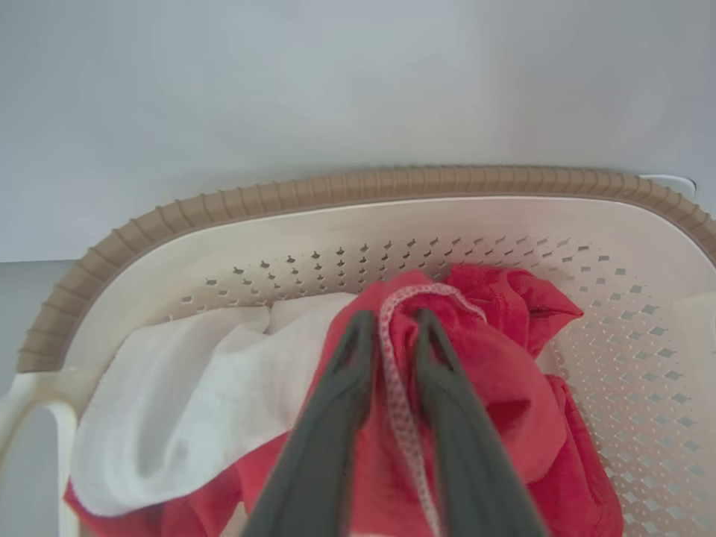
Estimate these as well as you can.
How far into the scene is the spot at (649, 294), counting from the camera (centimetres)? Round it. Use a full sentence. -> The spot at (649, 294) appears at a camera distance of 19 centimetres.
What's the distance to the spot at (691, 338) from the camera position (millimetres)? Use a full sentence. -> From the lens, the spot at (691, 338) is about 170 millimetres away.
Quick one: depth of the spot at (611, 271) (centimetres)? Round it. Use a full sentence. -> In camera coordinates, the spot at (611, 271) has a depth of 21 centimetres.
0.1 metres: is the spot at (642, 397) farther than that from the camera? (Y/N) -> Y
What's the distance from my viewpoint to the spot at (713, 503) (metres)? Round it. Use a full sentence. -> The estimated depth of the spot at (713, 503) from the camera is 0.15 metres.
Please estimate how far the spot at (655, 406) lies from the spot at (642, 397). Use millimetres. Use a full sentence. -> The vector from the spot at (655, 406) to the spot at (642, 397) has a length of 9 millimetres.
